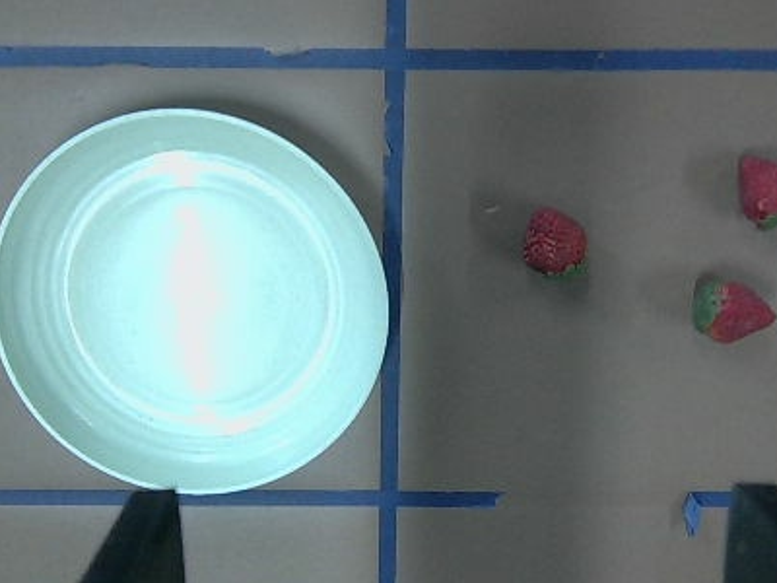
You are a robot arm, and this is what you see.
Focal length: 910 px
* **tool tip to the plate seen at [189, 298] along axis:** 0.30 m.
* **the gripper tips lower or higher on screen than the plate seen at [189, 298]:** Lower.
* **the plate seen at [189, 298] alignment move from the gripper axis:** Left by 0.12 m / down by 0.03 m.
